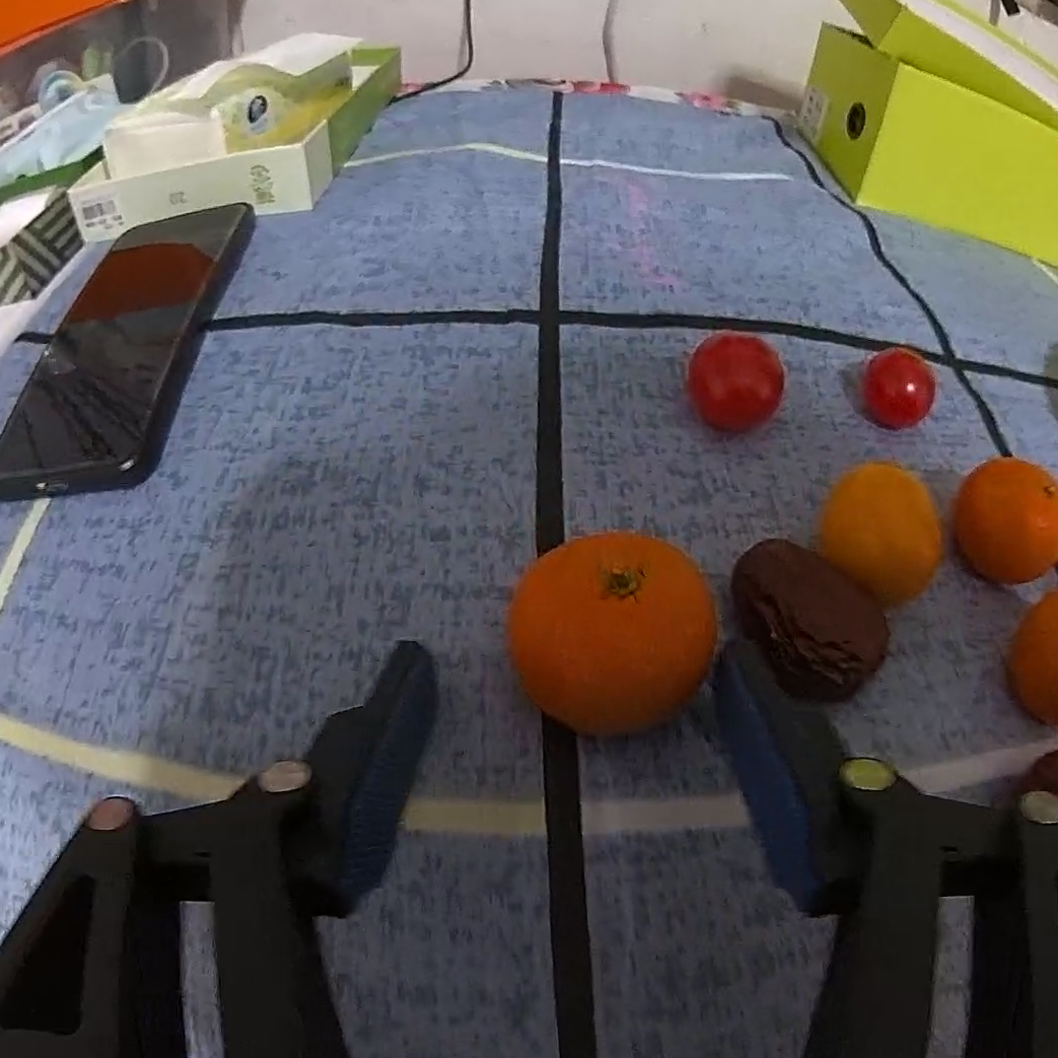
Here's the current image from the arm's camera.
If you walked around to the far side and faced the camera, would the black phone be on your left or right relative to the orange at pixel (611, 623)?
=> right
If the camera's view of one object were obstructed by the other after lining them up, which would be getting obstructed, the orange at pixel (611, 623) or the black phone?
=> the black phone
A helper must lay a rope straight from the camera to one object. Which requires the longest rope, the black phone or the orange at pixel (611, 623)?
=> the black phone
After rotating this photo by 360 degrees, is the black phone to the left or right of the orange at pixel (611, 623)?
=> left
If this photo were rotated 180 degrees, which would then sit nearer the bottom edge, the orange at pixel (611, 623) or the black phone?
=> the black phone
In a horizontally flipped, selfie-style version of this photo, is the blue grid-patterned cloth at pixel (159, 641) on the right or left?
=> right
